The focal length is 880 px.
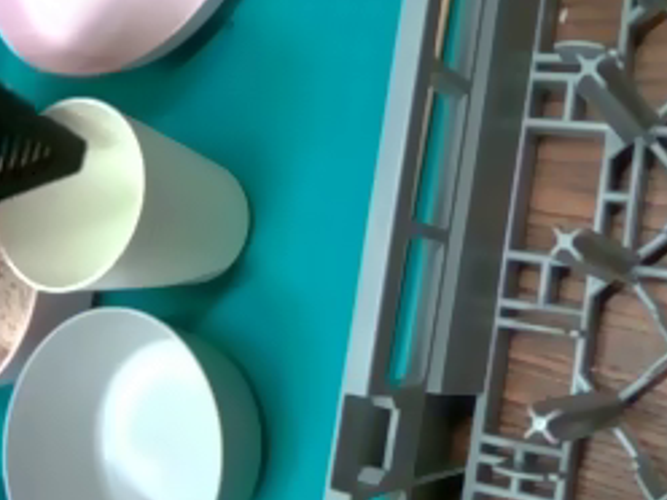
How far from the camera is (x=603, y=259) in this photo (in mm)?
264

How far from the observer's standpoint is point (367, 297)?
0.874ft

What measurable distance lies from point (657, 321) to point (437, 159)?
0.326 ft

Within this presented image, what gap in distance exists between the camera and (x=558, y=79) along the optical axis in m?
0.33

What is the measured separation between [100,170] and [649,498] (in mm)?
237

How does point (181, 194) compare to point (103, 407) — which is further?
point (103, 407)

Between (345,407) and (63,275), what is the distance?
144 mm

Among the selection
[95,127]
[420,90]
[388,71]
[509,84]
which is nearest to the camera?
[420,90]

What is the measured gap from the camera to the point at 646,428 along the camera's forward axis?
311mm

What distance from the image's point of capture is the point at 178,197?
358 mm

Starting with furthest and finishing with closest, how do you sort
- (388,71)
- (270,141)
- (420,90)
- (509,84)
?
1. (270,141)
2. (388,71)
3. (509,84)
4. (420,90)

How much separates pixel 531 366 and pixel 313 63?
0.571ft

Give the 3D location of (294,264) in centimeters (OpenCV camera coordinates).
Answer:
(-1.6, 0.7, 40.1)

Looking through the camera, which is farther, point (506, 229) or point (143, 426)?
point (143, 426)

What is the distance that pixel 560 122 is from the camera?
0.33 metres

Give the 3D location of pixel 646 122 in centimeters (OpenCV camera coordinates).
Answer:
(11.2, -4.6, 30.0)

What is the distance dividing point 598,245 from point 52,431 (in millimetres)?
277

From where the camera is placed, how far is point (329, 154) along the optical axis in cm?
39.8

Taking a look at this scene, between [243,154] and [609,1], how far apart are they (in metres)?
0.18

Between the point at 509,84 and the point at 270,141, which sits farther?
the point at 270,141

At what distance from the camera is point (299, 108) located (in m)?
0.41

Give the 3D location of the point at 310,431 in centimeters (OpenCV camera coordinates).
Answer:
(-0.8, 7.9, 38.4)

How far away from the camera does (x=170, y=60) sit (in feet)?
1.49
